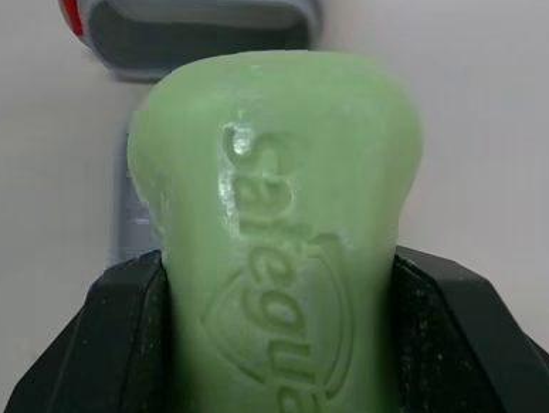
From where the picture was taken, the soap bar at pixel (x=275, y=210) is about 8.1 cm away.
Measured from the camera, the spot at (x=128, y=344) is 6.5 cm away.
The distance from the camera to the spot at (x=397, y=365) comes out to 8.5 cm.
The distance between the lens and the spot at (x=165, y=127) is 8.6 cm.
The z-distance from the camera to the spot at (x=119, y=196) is 14.7 cm.
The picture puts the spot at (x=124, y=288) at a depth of 7.5 cm.
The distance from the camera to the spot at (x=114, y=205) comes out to 14.6 cm.
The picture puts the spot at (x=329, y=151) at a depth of 8.5 cm.
